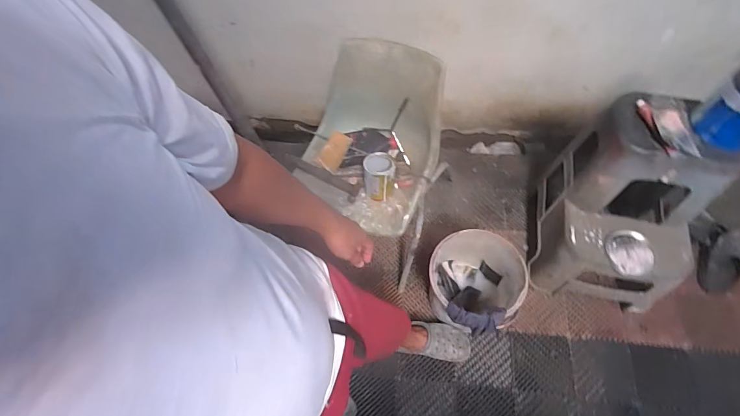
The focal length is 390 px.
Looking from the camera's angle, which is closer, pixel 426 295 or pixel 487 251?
pixel 487 251

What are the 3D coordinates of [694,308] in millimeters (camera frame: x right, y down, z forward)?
(1178, 365, 1414)

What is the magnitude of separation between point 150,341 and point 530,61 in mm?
1714

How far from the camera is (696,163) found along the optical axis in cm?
105.8

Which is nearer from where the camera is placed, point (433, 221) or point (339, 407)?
point (339, 407)

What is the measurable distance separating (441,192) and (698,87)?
108.2 cm

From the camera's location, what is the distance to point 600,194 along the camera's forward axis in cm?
122.3

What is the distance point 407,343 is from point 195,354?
111.5 cm

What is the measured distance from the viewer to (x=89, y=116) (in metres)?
0.21

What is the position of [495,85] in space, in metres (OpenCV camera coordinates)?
(0.554, -0.539, 1.715)

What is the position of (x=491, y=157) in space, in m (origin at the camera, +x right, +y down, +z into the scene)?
(0.559, -0.235, 1.797)

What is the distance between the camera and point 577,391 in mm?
1328

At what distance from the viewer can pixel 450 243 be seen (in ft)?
4.35

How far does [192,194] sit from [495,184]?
5.253ft

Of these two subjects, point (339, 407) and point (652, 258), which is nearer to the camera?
point (339, 407)

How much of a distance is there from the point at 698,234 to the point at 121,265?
1.90 m

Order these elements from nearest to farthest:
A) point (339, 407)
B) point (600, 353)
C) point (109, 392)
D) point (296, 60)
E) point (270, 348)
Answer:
point (109, 392)
point (270, 348)
point (339, 407)
point (600, 353)
point (296, 60)

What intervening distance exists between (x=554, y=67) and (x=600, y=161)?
61.8 cm

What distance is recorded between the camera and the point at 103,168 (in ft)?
0.70

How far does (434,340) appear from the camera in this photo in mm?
1315

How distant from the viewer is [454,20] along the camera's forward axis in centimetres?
148.0

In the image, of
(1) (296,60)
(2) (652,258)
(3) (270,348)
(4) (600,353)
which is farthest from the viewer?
(1) (296,60)

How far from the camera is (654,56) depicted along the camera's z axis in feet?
4.81
